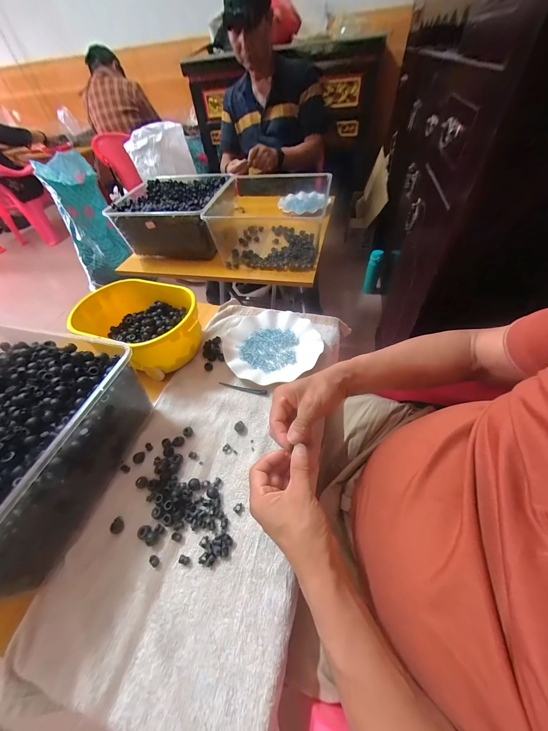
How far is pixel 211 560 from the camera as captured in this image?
31.0 centimetres

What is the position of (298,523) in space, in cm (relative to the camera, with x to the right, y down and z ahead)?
(2.4, 15.6, 25.6)

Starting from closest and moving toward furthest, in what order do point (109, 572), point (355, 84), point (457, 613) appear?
point (457, 613)
point (109, 572)
point (355, 84)

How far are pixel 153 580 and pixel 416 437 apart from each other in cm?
34.9

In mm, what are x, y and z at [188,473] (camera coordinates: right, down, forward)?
(-125, 158, 379)

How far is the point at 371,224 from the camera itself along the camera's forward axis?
142.3 cm

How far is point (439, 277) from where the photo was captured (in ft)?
1.892

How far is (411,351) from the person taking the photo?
1.265 ft

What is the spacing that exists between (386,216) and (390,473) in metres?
1.472

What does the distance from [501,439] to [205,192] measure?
0.939 meters

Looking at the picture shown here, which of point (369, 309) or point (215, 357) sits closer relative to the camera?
point (215, 357)

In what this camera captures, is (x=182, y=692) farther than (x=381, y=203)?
No

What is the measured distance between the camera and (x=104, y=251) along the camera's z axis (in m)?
1.315

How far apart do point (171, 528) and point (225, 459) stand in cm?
10.6

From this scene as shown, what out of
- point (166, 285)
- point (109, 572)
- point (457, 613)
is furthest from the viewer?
point (166, 285)

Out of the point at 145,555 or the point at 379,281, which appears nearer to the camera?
the point at 145,555

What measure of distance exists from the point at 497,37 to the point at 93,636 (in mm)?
1085

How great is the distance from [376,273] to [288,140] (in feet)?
2.536

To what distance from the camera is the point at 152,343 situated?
41.8 centimetres

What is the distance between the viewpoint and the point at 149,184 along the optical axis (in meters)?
0.837

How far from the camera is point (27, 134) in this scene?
5.534ft

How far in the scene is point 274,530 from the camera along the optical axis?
0.264 metres

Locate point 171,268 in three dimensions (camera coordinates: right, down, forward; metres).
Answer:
(-0.301, -0.285, 0.760)
